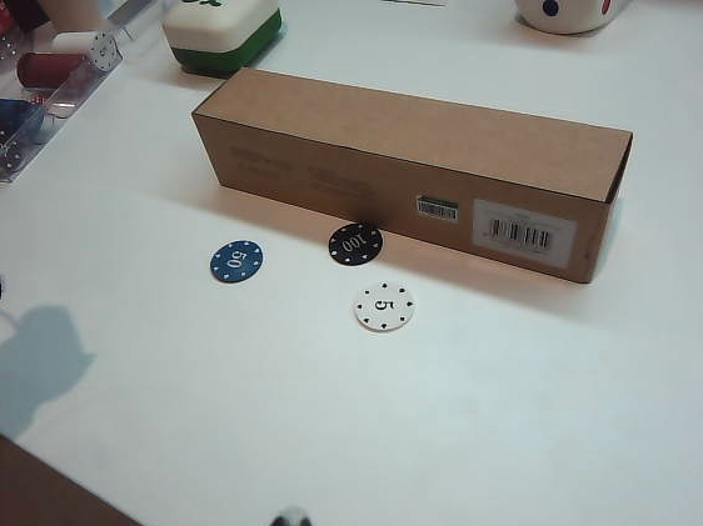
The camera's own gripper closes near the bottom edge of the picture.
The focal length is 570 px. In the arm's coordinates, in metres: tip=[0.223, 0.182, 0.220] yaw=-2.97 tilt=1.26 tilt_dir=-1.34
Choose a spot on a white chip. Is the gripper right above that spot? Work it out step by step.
White chip: at (383, 306)
Spot straight below the gripper: below the picture
Offset right in the picture: about -0.002 m
Offset up in the picture: about 0.199 m
Picture right, in the arm's axes = (cos(yaw), sin(yaw)) = (cos(-2.97), sin(-2.97)) = (-0.985, -0.171)
Picture up, in the arm's axes = (-sin(yaw), cos(yaw)) = (0.171, -0.985)
Move = offset right * picture right + offset up * picture up = -0.002 * (-0.985, -0.171) + 0.199 * (0.171, -0.985) = (0.036, -0.196) m
New position = tip + move = (0.223, 0.182) + (0.036, -0.196) = (0.259, -0.014) m
Length of the move = sqrt(0.036^2 + (-0.196)^2) = 0.199 m
Lined up (within 0.02 m)? 0.199 >= 0.02, so no
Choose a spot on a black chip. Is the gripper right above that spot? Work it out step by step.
Black chip: at (355, 244)
Spot straight below the gripper: below the picture
Offset right in the picture: about -0.020 m
Offset up in the picture: about 0.256 m
Picture right, in the arm's axes = (cos(yaw), sin(yaw)) = (cos(-2.97), sin(-2.97)) = (-0.985, -0.171)
Picture up, in the arm's axes = (-sin(yaw), cos(yaw)) = (0.171, -0.985)
Move = offset right * picture right + offset up * picture up = -0.020 * (-0.985, -0.171) + 0.256 * (0.171, -0.985) = (0.063, -0.249) m
New position = tip + move = (0.223, 0.182) + (0.063, -0.249) = (0.286, -0.067) m
Length of the move = sqrt(0.063^2 + (-0.249)^2) = 0.257 m
Lined up (within 0.02 m)? 0.257 >= 0.02, so no
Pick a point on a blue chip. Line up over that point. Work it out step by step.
Blue chip: at (239, 259)
Spot straight below the gripper: below the picture
Offset right in the picture: about -0.104 m
Offset up in the picture: about 0.253 m
Picture right, in the arm's axes = (cos(yaw), sin(yaw)) = (cos(-2.97), sin(-2.97)) = (-0.985, -0.171)
Picture up, in the arm's axes = (-sin(yaw), cos(yaw)) = (0.171, -0.985)
Move = offset right * picture right + offset up * picture up = -0.104 * (-0.985, -0.171) + 0.253 * (0.171, -0.985) = (0.146, -0.231) m
New position = tip + move = (0.223, 0.182) + (0.146, -0.231) = (0.369, -0.049) m
Length of the move = sqrt(0.146^2 + (-0.231)^2) = 0.273 m
Already lined up (within 0.02 m)? 0.273 >= 0.02, so no
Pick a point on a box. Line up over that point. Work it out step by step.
Box: at (514, 188)
Spot straight below the gripper: below the picture
Offset right in the picture: about 0.081 m
Offset up in the picture: about 0.227 m
Picture right, in the arm's axes = (cos(yaw), sin(yaw)) = (cos(-2.97), sin(-2.97)) = (-0.985, -0.171)
Picture up, in the arm's axes = (-sin(yaw), cos(yaw)) = (0.171, -0.985)
Move = offset right * picture right + offset up * picture up = 0.081 * (-0.985, -0.171) + 0.227 * (0.171, -0.985) = (-0.041, -0.237) m
New position = tip + move = (0.223, 0.182) + (-0.041, -0.237) = (0.182, -0.055) m
Length of the move = sqrt((-0.041)^2 + (-0.237)^2) = 0.241 m
Already lined up (within 0.02 m)? 0.241 >= 0.02, so no
